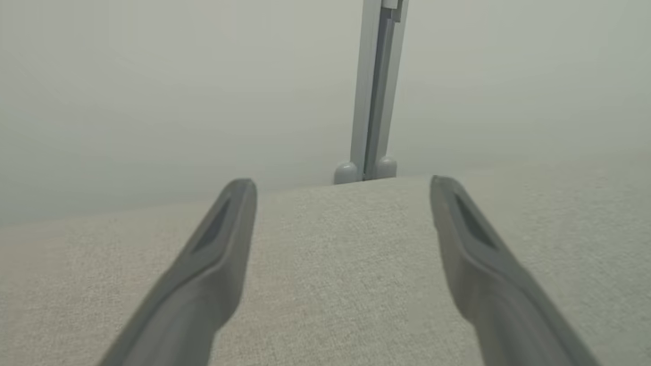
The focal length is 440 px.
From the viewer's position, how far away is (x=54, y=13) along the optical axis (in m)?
0.499

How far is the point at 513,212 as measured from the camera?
372 mm

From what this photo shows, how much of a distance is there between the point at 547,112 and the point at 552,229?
0.550 metres

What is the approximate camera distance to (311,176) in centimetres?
72.1

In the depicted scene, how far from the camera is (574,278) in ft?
0.960

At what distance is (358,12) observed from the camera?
610 mm

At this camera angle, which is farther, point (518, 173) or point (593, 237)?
point (518, 173)

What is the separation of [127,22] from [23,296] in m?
0.371

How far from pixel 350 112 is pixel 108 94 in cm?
33.8

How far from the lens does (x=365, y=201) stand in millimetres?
388

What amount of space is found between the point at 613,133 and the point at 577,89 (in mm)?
175

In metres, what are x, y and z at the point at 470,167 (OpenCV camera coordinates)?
(0.275, -0.030, 0.821)

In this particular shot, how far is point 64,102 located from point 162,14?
0.162 metres

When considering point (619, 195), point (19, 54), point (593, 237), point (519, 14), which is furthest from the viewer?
point (519, 14)

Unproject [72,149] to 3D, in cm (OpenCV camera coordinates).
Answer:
(-32.7, -4.4, 57.9)

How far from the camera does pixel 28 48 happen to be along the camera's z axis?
1.667 ft

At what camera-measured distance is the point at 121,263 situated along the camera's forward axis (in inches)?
11.85

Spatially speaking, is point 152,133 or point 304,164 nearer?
point 152,133

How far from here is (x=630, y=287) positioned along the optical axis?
0.934 feet

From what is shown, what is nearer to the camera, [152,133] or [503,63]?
[152,133]

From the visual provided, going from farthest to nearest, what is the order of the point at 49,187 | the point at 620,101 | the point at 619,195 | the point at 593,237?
the point at 620,101 → the point at 49,187 → the point at 619,195 → the point at 593,237

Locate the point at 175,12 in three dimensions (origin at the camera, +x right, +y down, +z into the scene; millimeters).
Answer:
(-185, -210, 539)

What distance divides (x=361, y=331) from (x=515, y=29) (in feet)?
2.100
